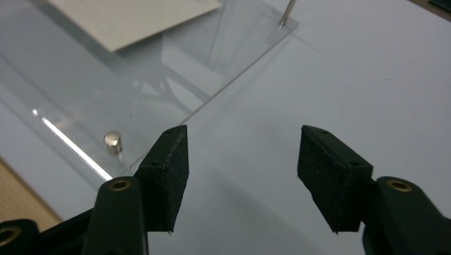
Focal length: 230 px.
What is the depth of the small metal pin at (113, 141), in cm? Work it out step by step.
True size ~ 1.5 cm
Endpoints: (113, 131), (113, 154)
Size in the image = 154 - 131 = 23 px
Depth = focal length * true size / size in the image = 230 * 1.5 / 23 = 15.0 cm
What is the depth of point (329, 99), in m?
0.206
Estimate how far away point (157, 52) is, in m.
0.195
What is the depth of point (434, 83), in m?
0.254
